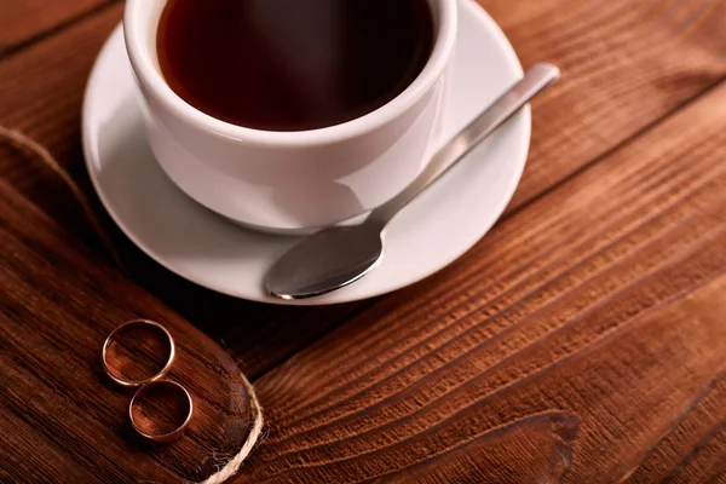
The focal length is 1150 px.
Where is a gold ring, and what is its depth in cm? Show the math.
Pixel: (145, 380)
Opposite edges: (104, 370), (173, 339)
Size in pixels = sqrt((173 - 104)**2 + (370 - 339)**2) = 76 px
True size ~ 2.3 cm
Distance = focal length * true size / size in pixels = 1150 * 2.3 / 76 = 34.8 cm
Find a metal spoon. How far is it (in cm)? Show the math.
Pixel: (366, 240)
Opposite edges: (281, 298), (557, 68)
Size in pixels = sqrt((557 - 281)**2 + (298 - 68)**2) = 359 px
True size ~ 11.6 cm
Distance = focal length * true size / size in pixels = 1150 * 11.6 / 359 = 37.2 cm
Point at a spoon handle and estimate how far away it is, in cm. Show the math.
Pixel: (470, 138)
Opposite edges: (373, 223), (552, 65)
Size in pixels = sqrt((552 - 373)**2 + (223 - 65)**2) = 239 px
True size ~ 8.0 cm
Distance = focal length * true size / size in pixels = 1150 * 8.0 / 239 = 38.5 cm
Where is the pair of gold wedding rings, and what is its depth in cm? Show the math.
Pixel: (149, 382)
Opposite edges: (126, 322), (172, 441)
Size in pixels = sqrt((172 - 126)**2 + (441 - 322)**2) = 128 px
True size ~ 3.9 cm
Distance = focal length * true size / size in pixels = 1150 * 3.9 / 128 = 35.0 cm
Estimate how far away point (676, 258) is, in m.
0.39
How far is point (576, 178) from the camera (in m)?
0.41
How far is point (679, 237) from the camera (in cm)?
39.6
